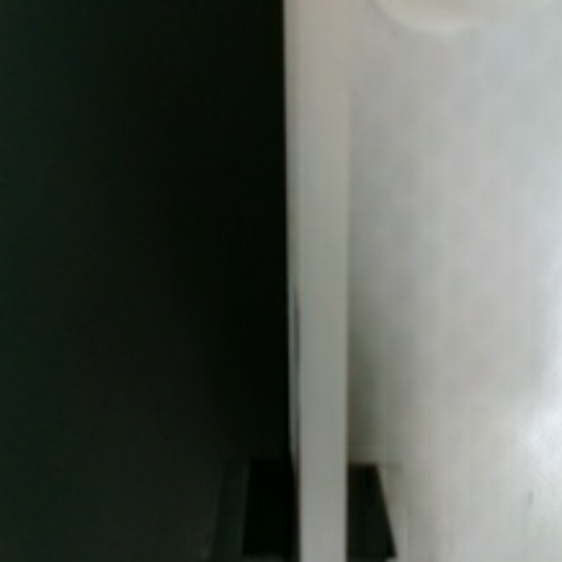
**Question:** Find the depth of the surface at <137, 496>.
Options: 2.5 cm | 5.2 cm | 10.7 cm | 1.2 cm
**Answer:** 10.7 cm

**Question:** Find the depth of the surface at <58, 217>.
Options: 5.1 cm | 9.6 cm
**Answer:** 9.6 cm

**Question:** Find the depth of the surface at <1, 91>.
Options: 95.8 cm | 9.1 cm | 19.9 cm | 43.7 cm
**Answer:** 9.1 cm

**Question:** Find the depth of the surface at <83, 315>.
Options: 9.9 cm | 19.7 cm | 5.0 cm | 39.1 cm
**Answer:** 9.9 cm

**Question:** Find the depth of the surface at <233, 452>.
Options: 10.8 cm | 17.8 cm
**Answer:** 10.8 cm

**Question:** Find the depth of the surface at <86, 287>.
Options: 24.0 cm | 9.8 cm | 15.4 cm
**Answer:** 9.8 cm

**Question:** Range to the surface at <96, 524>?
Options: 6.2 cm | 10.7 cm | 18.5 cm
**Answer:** 10.7 cm

